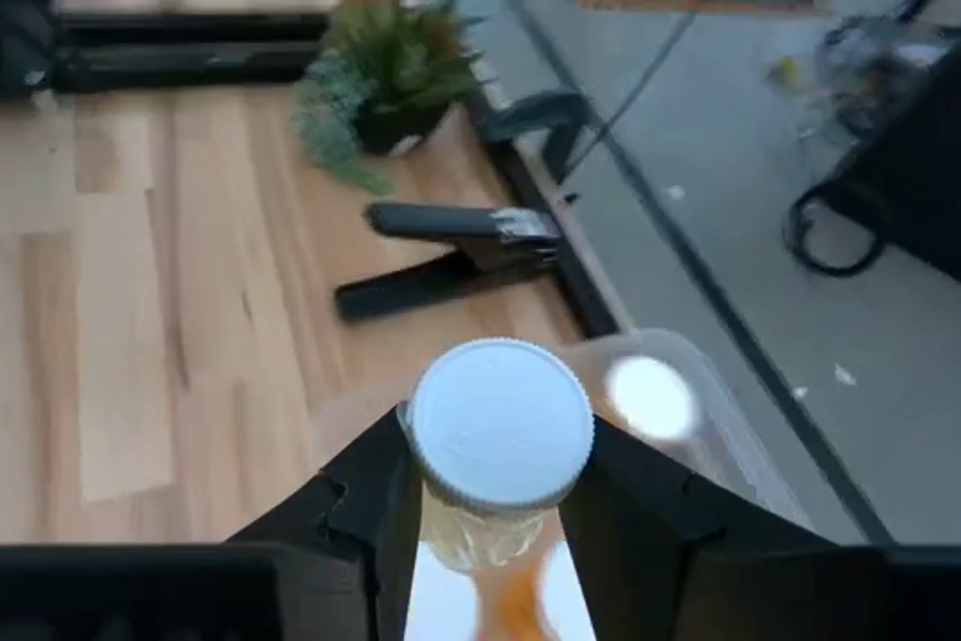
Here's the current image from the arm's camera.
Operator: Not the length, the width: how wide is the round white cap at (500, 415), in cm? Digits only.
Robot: 2.7
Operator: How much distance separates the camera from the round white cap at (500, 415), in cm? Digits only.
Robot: 8.4
